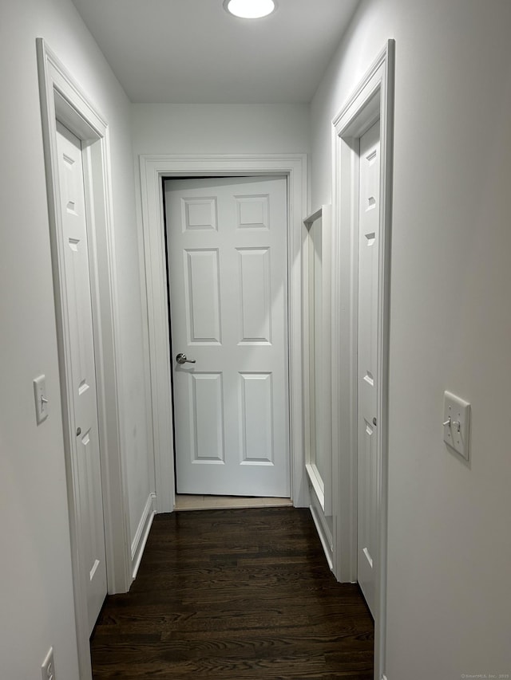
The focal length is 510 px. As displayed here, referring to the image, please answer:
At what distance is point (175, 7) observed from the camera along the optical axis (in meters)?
1.76

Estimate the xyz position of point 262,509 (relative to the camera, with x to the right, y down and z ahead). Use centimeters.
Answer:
(4, 106, 315)

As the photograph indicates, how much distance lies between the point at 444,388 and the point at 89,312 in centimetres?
148

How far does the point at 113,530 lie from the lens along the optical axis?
2283 mm

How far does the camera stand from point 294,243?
9.57 ft

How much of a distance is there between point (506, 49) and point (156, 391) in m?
2.51

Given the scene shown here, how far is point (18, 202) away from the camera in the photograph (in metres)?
1.24

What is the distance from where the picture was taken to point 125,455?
237cm

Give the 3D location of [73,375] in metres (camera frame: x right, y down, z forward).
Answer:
(-0.66, 0.13, 1.84)

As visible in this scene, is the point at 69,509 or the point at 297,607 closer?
the point at 69,509

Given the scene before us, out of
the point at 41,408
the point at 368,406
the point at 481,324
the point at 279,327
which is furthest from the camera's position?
the point at 279,327

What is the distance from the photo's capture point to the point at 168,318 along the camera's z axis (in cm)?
305

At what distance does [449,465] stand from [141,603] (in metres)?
1.73

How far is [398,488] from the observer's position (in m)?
1.45

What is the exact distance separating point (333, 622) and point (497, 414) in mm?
1592

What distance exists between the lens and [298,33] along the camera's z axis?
6.55ft

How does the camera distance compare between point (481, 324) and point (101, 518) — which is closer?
point (481, 324)

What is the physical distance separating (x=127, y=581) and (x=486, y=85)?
93.0 inches

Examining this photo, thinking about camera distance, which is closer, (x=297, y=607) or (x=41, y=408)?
(x=41, y=408)

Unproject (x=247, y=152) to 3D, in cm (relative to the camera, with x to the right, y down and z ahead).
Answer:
(-5, -106, 286)

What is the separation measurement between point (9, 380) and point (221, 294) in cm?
201

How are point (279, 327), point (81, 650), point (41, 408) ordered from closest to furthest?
point (41, 408) < point (81, 650) < point (279, 327)

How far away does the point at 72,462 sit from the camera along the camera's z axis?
156 centimetres
